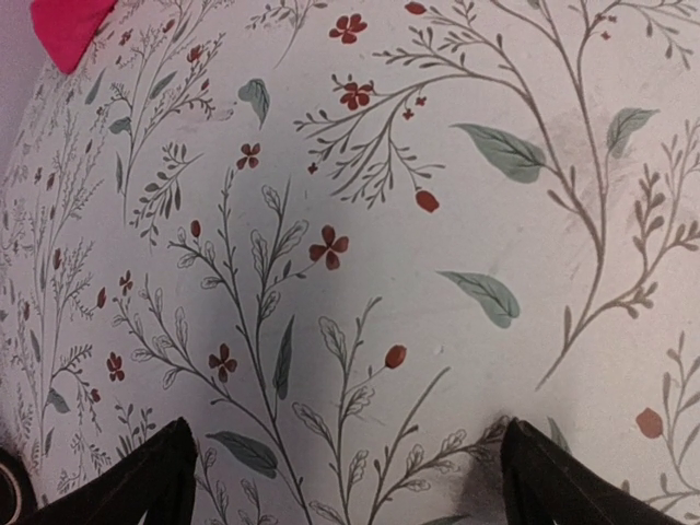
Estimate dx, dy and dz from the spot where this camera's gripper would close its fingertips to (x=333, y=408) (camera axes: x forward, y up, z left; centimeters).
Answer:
(2.3, 0.2, 0.5)

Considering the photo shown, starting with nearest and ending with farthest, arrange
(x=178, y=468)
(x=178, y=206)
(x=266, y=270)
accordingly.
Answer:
(x=178, y=468) < (x=266, y=270) < (x=178, y=206)

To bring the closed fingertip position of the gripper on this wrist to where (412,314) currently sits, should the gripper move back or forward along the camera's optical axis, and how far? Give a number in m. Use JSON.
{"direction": "forward", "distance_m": 0.018}

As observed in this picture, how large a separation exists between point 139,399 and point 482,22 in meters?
0.222

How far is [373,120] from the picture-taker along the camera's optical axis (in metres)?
0.126

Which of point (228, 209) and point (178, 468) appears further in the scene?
point (228, 209)

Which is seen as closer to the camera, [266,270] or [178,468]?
[178,468]

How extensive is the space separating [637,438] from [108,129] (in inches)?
11.81

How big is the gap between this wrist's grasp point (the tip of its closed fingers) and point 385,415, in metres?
0.020

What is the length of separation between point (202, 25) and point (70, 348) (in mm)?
211

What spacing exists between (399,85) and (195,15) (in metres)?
0.152

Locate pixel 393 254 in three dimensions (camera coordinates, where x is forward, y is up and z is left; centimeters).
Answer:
(11.6, 0.1, -1.4)

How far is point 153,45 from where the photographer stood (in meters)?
0.194

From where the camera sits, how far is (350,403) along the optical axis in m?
0.115

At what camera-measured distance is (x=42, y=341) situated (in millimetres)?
205

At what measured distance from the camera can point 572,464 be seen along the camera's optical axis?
0.064 metres

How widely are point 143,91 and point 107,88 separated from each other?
58 millimetres

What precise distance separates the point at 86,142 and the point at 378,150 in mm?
215

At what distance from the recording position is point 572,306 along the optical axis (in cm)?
9.4

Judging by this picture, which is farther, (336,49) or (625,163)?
(336,49)

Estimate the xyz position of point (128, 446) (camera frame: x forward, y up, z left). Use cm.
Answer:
(15.5, -9.9, 11.4)

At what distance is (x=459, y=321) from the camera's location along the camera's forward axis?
106mm

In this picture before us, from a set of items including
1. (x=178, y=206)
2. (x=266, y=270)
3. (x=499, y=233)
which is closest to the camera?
(x=499, y=233)

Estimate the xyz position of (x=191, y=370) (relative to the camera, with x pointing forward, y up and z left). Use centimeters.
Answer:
(14.2, -4.7, 6.5)

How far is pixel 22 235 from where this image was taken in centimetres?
24.3

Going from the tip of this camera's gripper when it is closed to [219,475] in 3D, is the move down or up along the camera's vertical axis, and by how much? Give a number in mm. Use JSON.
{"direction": "down", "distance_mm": 39}

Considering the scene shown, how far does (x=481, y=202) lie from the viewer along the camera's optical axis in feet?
0.354
